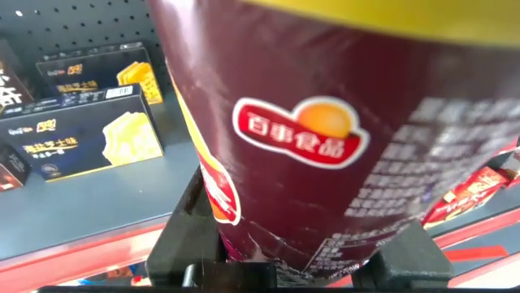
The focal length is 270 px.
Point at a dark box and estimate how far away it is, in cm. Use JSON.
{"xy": [78, 133], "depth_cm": 32.1}
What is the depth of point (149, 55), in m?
0.46
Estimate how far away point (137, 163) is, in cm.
37.9
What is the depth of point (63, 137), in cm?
31.9
